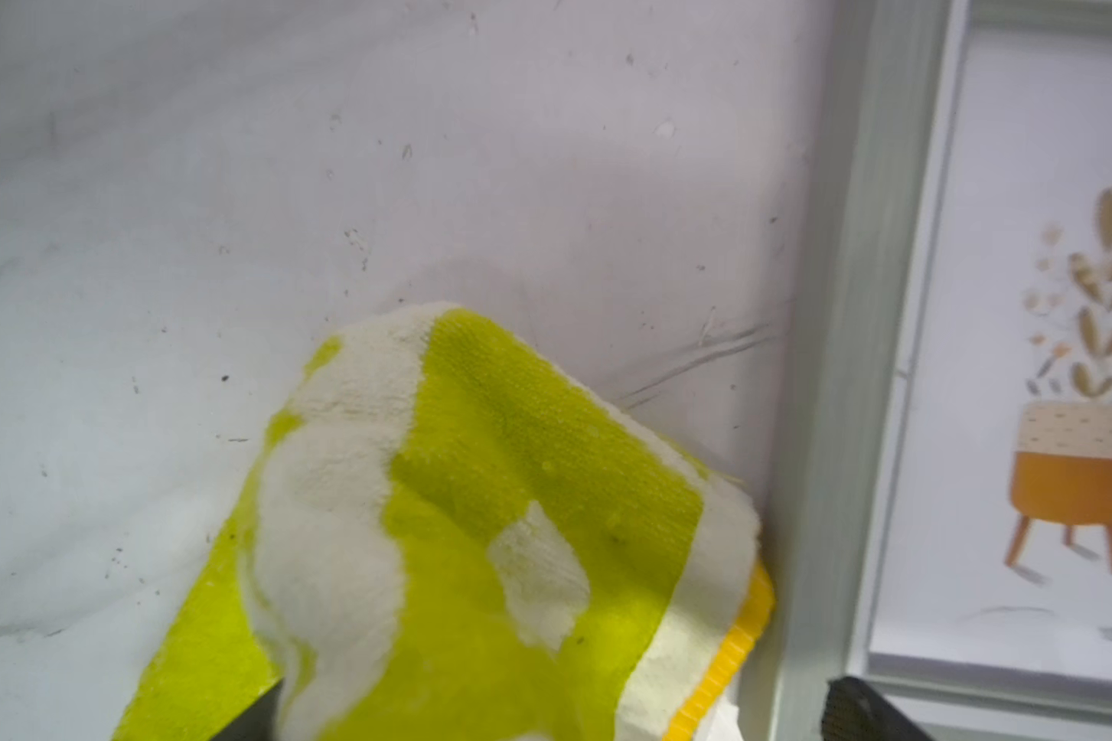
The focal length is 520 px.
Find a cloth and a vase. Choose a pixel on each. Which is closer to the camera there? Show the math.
Cloth: pixel (432, 442), depth ≈ 10.4 cm
Vase: pixel (1081, 442), depth ≈ 12.7 cm
Compare the depths: 10.4 < 12.7
Closer to the camera: cloth
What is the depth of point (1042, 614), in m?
0.130
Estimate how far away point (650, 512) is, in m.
0.117
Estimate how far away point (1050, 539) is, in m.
0.129
